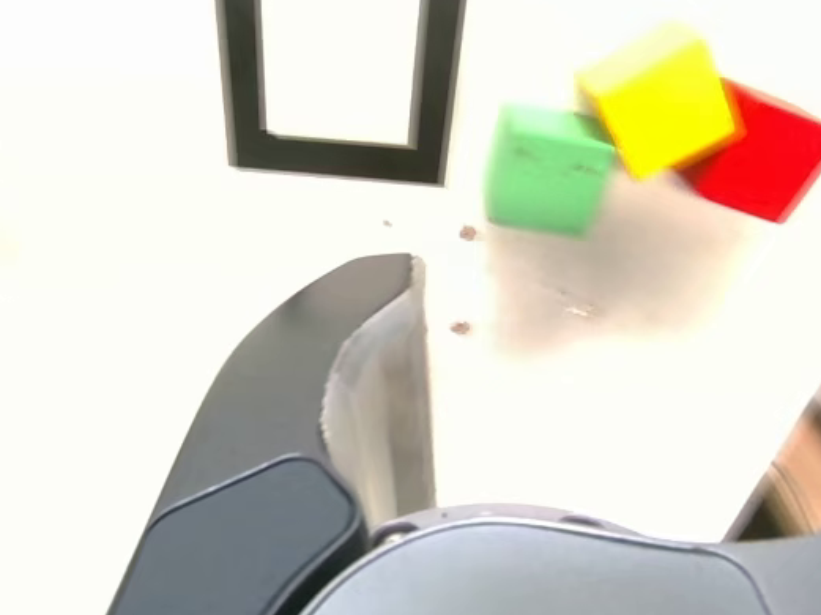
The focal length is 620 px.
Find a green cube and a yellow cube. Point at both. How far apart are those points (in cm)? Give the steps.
Green cube: at (553, 158), depth ≈ 23.3 cm
Yellow cube: at (659, 96), depth ≈ 21.9 cm
Offset across the image ≈ 4.0 cm
Depth offset = 23.3 − 21.9 = 1.4 cm
Straight-line distance = √(offset across the image² + depth offset²) = √(4.0² + 1.4²) = 4.2 cm
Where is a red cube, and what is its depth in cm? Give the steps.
Location: (763, 174)
Opposite edges: (736, 208), (786, 105)
Apparent size = √((786 − 736)² + (208 − 105)²) = 114 px
Physical size ≈ 4.1 cm
Distance from the camera = focal length × physical size / apparent size = 620 × 4.1 / 114 = 22.3 cm
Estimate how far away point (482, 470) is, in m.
0.390
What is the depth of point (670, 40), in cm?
22.1
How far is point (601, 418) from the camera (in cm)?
36.5
